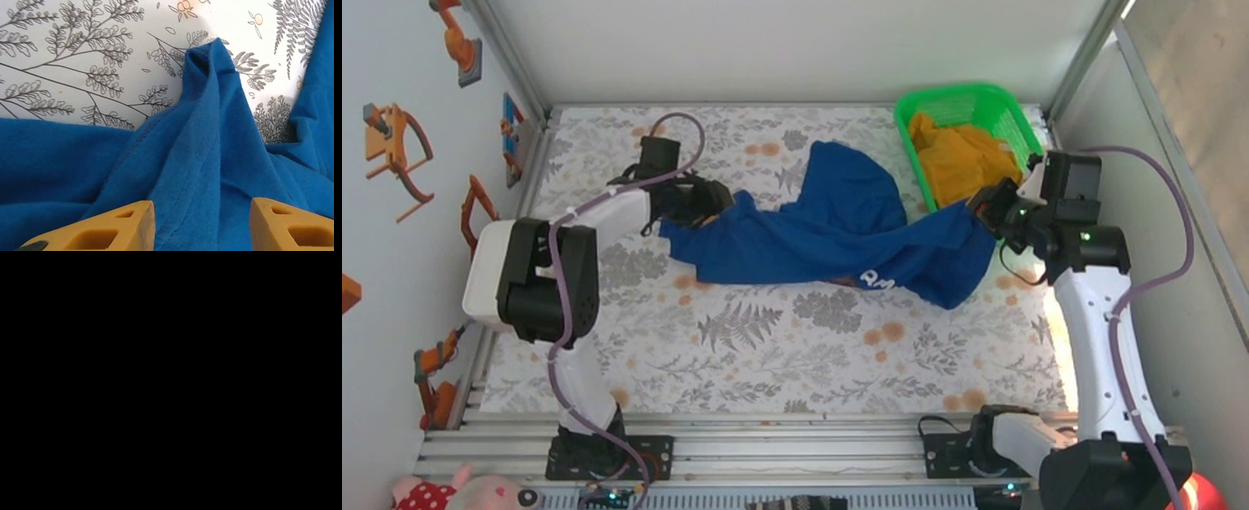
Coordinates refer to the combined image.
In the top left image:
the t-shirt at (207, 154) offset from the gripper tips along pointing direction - 22 mm
